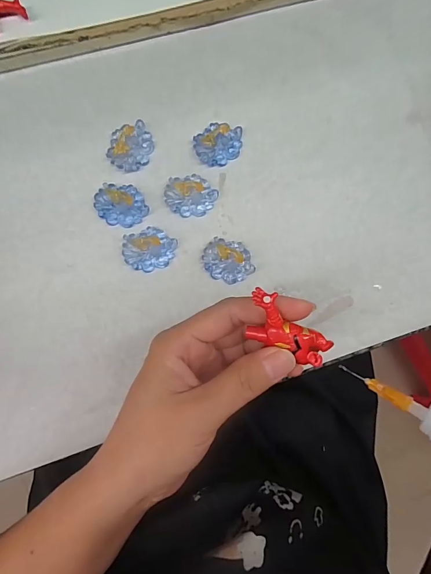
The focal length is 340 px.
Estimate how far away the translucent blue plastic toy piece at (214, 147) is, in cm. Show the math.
Edge pixels: (192, 143), (242, 143)
True size ≈ 3.8 cm
Size in pixels = 242 − 192 = 50 px
Depth = focal length × true size / size in pixels = 340 × 3.8 / 50 = 25.8 cm
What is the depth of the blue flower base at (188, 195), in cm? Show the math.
Edge pixels: (163, 195), (218, 195)
True size ≈ 4.0 cm
Size in pixels = 218 − 163 = 55 px
Depth = focal length × true size / size in pixels = 340 × 4.0 / 55 = 24.7 cm
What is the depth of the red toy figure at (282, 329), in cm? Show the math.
Edge pixels: (253, 302), (333, 342)
True size ≈ 4.3 cm
Size in pixels = √((333 − 253)² + (342 − 302)²) = 89 px
Depth = focal length × true size / size in pixels = 340 × 4.3 / 89 = 16.4 cm
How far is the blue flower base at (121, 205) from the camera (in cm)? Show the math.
Edge pixels: (93, 206), (148, 206)
True size ≈ 4.0 cm
Size in pixels = 148 − 93 = 55 px
Depth = focal length × true size / size in pixels = 340 × 4.0 / 55 = 24.7 cm
